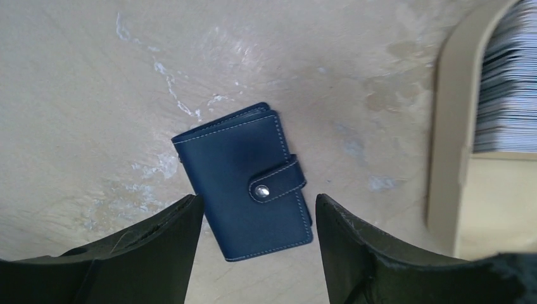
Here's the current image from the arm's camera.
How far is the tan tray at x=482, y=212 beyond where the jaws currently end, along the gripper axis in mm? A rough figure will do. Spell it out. Twenty-six millimetres
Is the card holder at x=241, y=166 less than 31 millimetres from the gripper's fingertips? No
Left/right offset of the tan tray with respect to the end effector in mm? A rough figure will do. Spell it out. Right one hundred seventy millimetres
